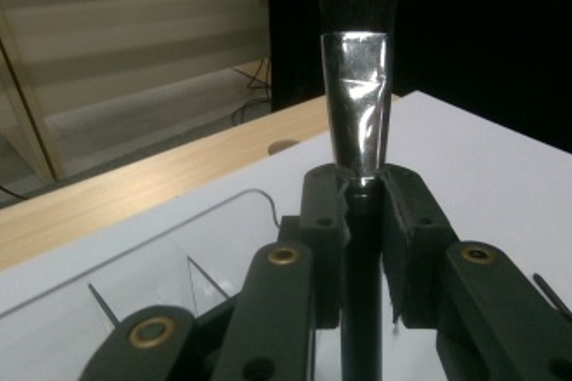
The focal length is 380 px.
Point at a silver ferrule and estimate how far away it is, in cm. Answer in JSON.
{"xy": [357, 53], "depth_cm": 8.1}
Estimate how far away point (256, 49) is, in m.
1.75
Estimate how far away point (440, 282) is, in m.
0.07
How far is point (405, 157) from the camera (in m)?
0.42
